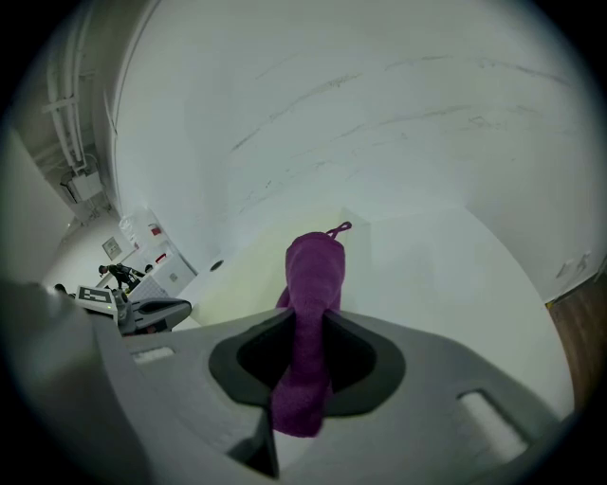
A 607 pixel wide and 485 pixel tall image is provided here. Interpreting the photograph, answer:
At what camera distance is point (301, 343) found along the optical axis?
90mm

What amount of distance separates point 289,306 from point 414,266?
19.5 centimetres

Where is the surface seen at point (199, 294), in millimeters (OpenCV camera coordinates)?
(-350, 183, 397)

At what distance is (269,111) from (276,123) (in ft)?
0.11

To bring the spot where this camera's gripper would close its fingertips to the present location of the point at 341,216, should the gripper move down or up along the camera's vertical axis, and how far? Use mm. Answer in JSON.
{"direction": "up", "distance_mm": 105}

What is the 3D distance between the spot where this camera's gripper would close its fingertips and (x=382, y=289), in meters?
0.14

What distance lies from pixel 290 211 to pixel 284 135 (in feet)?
0.64

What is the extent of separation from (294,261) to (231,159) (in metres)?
0.40

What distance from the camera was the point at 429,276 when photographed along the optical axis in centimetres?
16.1

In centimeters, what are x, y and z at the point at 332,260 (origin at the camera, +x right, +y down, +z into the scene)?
(2.3, 1.7, 11.7)

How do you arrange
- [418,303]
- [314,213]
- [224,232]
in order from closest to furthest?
[418,303] → [314,213] → [224,232]

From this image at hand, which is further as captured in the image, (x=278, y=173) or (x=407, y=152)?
(x=278, y=173)

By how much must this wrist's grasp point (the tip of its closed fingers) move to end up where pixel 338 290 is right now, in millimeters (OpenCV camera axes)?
(34, -11, 5)

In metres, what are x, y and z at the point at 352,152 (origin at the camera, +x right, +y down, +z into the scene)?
(0.097, -0.178, 0.258)

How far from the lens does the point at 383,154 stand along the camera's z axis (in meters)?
0.24

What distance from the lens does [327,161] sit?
0.29 meters

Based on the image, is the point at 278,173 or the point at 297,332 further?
the point at 278,173

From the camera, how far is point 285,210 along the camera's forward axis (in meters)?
0.40

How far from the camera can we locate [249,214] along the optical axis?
0.46 m

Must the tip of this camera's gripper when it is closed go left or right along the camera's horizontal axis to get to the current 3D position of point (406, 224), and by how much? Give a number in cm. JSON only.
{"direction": "right", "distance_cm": 22.1}

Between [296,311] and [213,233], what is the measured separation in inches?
26.14

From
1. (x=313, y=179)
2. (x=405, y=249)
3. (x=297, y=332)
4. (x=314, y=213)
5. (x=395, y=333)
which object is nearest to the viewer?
(x=395, y=333)

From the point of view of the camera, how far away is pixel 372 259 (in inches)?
9.37

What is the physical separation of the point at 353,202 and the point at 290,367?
32.1 cm

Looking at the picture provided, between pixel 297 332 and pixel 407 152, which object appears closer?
pixel 297 332

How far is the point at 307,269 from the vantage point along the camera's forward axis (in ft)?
0.36

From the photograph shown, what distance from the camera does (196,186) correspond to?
1.543 ft
